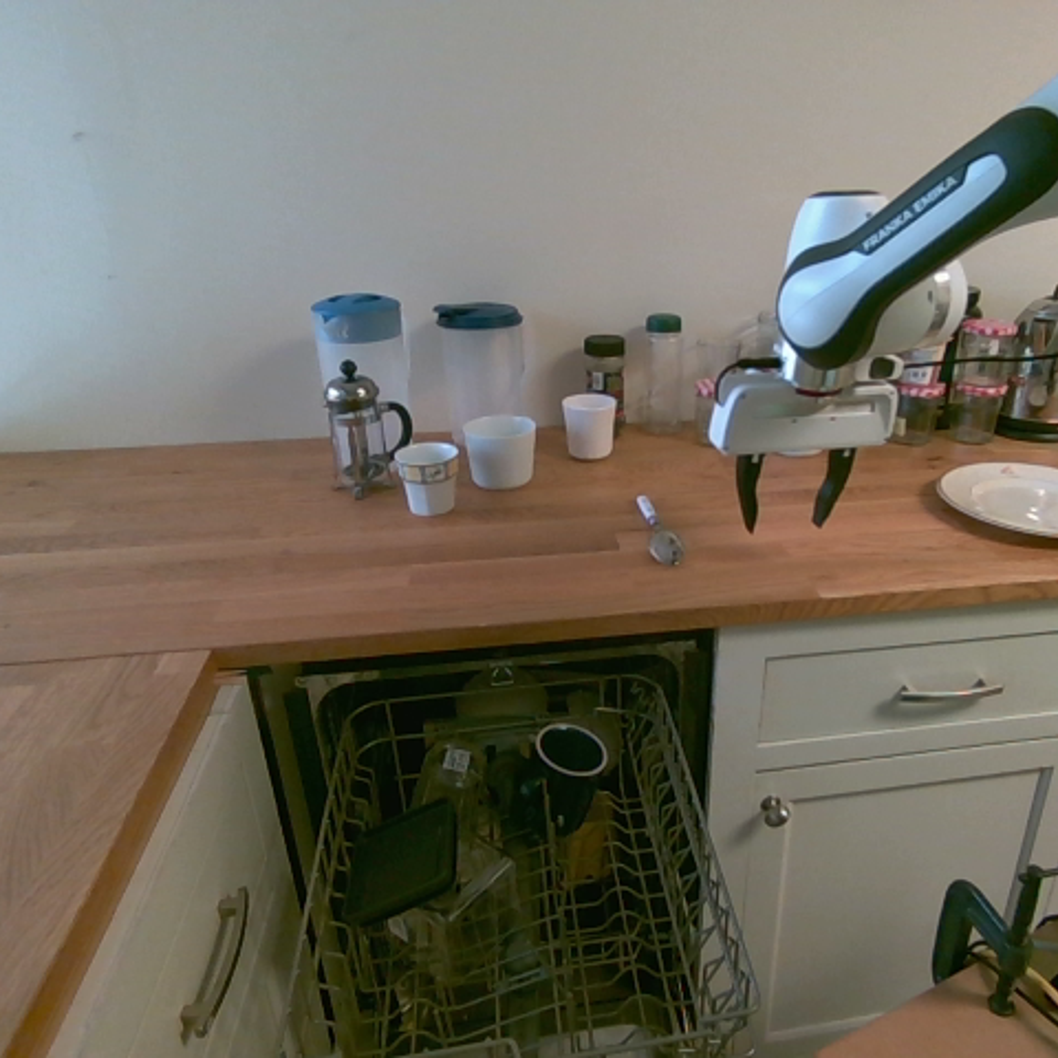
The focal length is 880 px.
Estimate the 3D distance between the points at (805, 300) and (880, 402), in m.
0.241
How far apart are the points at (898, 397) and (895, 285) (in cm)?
26.5
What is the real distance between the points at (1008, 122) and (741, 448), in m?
0.380
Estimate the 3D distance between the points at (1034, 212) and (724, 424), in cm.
34.4
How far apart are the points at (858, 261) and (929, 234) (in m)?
0.058
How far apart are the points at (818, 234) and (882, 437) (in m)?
0.238
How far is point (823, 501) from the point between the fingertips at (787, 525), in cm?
4.7
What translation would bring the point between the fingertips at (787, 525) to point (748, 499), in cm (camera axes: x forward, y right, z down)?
-3.6, -4.9, -2.8
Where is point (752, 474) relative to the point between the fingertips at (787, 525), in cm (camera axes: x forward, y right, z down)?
-6.0, -4.8, -5.2
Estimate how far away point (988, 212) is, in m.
0.601
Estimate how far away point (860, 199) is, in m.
0.780
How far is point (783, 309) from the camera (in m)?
0.732
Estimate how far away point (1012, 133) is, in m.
0.581
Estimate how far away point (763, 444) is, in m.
0.893
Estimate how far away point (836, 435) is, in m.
0.914
